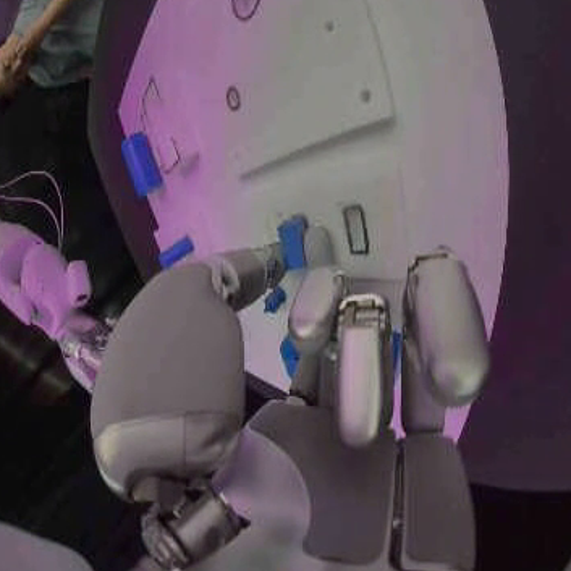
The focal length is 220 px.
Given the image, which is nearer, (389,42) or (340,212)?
(389,42)

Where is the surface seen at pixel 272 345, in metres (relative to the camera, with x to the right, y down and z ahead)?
(-0.015, 0.056, 0.258)

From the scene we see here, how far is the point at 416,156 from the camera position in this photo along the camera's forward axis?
86 millimetres

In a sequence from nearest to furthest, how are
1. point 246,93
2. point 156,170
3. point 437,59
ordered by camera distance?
1. point 437,59
2. point 246,93
3. point 156,170

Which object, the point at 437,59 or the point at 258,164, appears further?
the point at 258,164

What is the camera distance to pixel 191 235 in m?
0.23

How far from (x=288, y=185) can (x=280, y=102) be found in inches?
1.58

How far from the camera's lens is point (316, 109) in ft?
0.32

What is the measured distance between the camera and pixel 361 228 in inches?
4.50

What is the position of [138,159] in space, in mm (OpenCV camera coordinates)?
(-167, -114, 202)

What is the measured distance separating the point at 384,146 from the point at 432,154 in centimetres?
2.4

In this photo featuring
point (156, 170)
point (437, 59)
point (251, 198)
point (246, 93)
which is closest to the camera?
point (437, 59)

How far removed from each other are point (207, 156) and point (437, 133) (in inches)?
6.44

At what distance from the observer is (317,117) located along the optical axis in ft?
0.32

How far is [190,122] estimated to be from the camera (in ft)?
0.51

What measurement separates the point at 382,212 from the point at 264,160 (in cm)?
7.5

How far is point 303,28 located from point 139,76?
21.2 cm

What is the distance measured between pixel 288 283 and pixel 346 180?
0.09 metres

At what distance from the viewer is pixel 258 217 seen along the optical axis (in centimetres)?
16.0

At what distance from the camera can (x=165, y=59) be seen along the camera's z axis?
0.14m

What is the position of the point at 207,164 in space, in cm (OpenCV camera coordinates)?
(-6.6, -8.2, 17.0)

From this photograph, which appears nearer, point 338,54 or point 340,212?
point 338,54

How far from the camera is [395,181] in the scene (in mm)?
94
